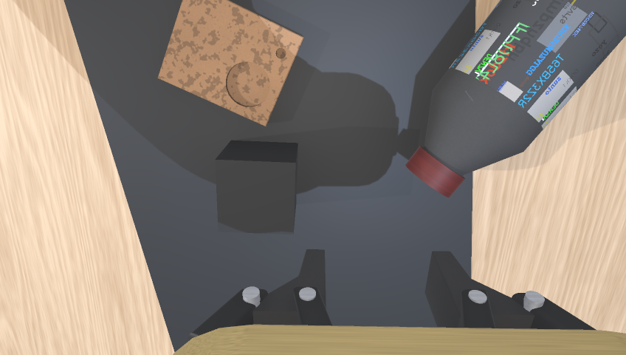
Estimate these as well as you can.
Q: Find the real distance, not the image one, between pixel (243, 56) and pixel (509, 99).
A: 14 cm
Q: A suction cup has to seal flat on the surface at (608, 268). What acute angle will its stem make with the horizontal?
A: 90 degrees
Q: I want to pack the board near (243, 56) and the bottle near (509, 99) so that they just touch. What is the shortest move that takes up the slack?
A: 7 cm
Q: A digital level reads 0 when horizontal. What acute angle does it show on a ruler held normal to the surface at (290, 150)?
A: 0 degrees
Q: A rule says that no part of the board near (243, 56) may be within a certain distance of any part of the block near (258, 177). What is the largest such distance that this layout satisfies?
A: 1 cm
